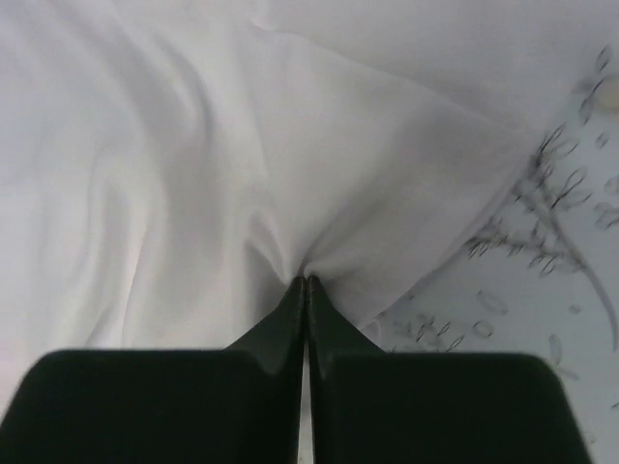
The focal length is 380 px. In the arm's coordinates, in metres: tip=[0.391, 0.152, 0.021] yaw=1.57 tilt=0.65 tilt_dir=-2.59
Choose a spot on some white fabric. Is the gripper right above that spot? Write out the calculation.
White fabric: at (205, 152)
Going straight down, the gripper lands at: (313, 277)
Gap right in the image ≈ -0.050 m
Gap up in the image ≈ 0.048 m
Image right, in the arm's axes = (cos(yaw), sin(yaw)) = (cos(1.57), sin(1.57)) = (0.001, 1.000)
Image up, in the arm's axes = (-sin(yaw), cos(yaw)) = (-1.000, 0.001)
Move = gap right × image right + gap up × image up = -0.050 × (0.001, 1.000) + 0.048 × (-1.000, 0.001) = (-0.048, -0.050) m
New position = tip + move = (0.391, 0.152) + (-0.048, -0.050) = (0.343, 0.102) m
Length of the move = √((-0.048)² + (-0.050)²) = 0.069 m
Lined up (within 0.02 m)? 0.069 ≥ 0.02, so no
